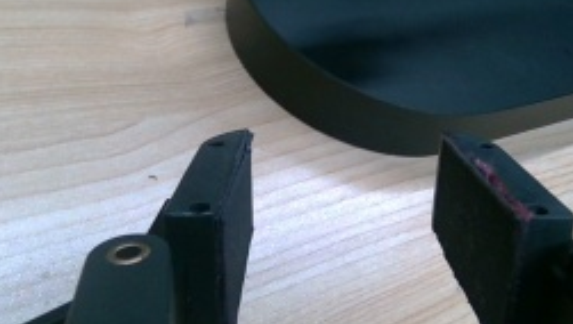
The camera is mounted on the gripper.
tray visible? Reply YES or NO.
=> YES.
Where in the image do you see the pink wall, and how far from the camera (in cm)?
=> Not in frame.
